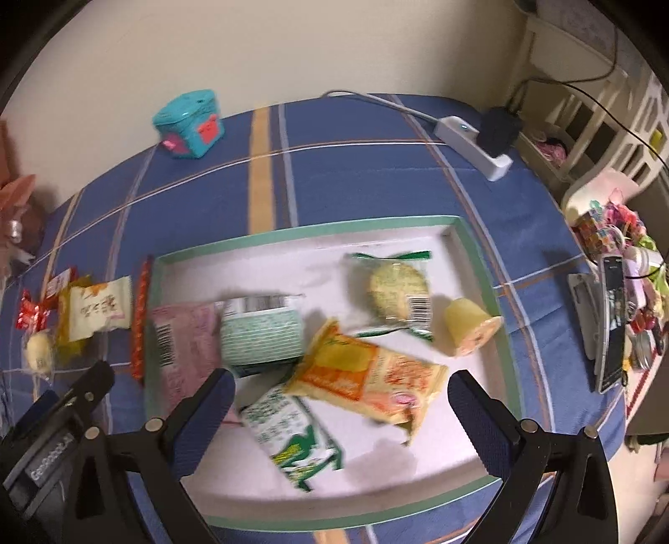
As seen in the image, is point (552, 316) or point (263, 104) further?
point (263, 104)

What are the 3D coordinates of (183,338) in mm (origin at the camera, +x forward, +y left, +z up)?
(166, 116, -33)

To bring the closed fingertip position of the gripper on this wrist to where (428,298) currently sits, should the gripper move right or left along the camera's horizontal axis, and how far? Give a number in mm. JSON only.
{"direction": "right", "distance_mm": 70}

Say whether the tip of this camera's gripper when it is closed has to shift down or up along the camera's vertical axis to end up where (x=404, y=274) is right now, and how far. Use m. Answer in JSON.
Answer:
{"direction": "up", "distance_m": 0.052}

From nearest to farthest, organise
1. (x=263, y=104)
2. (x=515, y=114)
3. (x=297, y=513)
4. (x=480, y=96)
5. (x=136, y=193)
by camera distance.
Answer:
1. (x=297, y=513)
2. (x=515, y=114)
3. (x=136, y=193)
4. (x=263, y=104)
5. (x=480, y=96)

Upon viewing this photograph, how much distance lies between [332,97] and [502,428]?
0.489 meters

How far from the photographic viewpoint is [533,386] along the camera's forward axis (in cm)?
18.7

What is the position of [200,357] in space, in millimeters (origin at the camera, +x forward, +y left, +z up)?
(165, 101, -46)

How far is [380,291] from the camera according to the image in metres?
0.193

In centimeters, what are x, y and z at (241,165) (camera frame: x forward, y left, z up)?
(27.9, 12.3, 16.3)

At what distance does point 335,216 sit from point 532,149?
43.4 centimetres

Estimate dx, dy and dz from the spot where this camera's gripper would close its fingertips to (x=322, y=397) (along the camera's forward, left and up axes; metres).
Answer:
(0.026, 0.011, -0.030)

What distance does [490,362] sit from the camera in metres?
0.192

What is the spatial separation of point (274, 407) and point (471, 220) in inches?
10.57

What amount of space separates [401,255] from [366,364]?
0.115 metres

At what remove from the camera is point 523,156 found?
32.1 centimetres

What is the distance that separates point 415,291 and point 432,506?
0.553 feet

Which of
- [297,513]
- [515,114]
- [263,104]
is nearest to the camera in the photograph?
[297,513]

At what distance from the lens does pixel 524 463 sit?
0.045 m

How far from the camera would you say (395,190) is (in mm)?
265

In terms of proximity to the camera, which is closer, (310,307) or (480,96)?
(310,307)

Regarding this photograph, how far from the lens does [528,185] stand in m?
0.289

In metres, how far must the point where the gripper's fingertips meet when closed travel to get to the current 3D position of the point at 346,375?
0.033

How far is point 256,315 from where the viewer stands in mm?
180

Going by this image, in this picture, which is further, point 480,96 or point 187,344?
point 480,96

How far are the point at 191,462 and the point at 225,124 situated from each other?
45.2 centimetres

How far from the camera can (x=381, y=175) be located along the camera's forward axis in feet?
0.896
